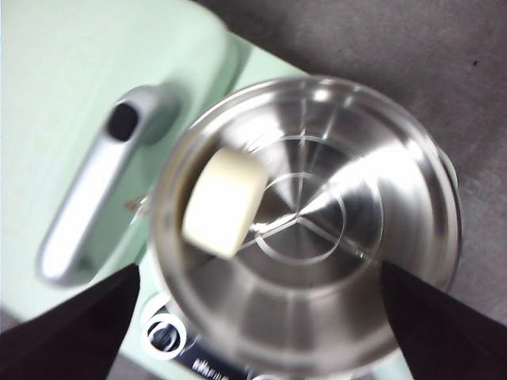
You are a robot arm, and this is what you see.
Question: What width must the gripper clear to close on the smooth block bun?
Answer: around 1.5 inches

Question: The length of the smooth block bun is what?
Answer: around 2.4 inches

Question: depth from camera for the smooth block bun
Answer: around 7.5 inches

